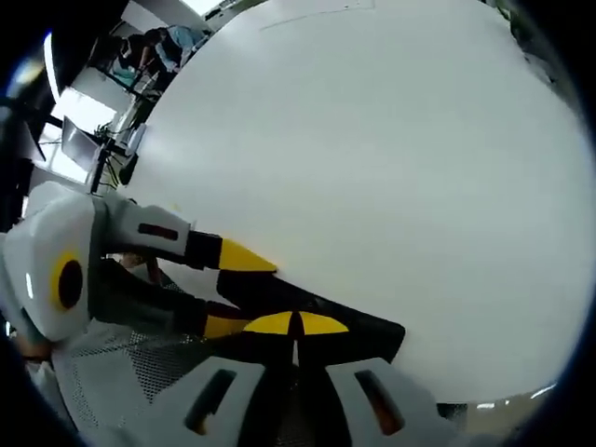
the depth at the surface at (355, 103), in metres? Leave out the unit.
0.16
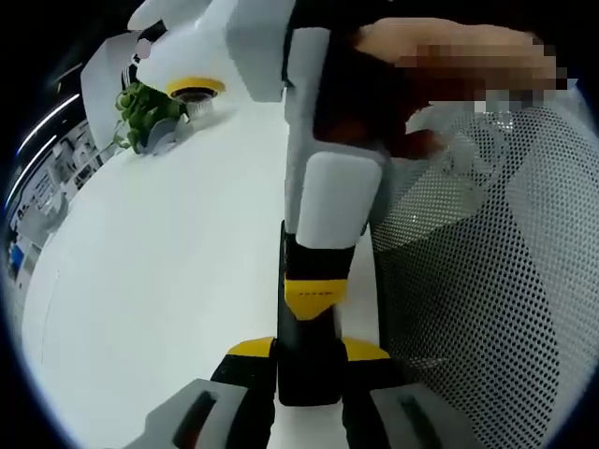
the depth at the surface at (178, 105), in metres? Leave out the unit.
0.38
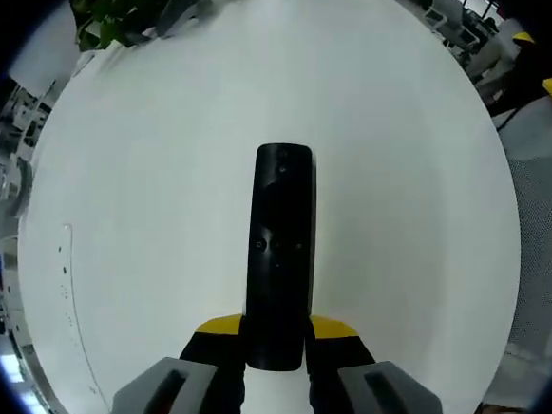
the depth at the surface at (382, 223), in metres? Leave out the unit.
0.13
